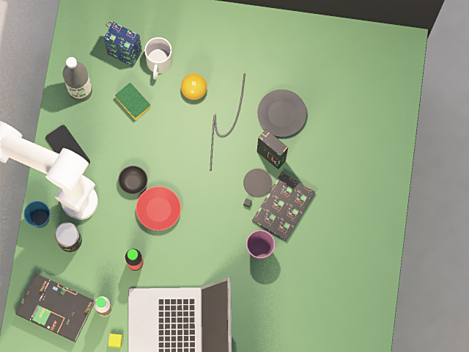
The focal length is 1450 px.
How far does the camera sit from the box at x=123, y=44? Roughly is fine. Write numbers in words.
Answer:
Four hundred fifty-one centimetres
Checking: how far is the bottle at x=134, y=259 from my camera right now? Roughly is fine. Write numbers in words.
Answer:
Four hundred thirty-nine centimetres
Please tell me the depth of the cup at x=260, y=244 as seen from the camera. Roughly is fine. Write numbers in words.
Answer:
Four hundred fifty-four centimetres
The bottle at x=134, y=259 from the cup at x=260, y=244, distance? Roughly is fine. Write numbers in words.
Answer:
Forty-one centimetres
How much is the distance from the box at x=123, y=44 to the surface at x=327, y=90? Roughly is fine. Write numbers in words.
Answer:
Sixty-seven centimetres
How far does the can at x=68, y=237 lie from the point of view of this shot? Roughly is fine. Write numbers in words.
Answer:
Four hundred forty-three centimetres
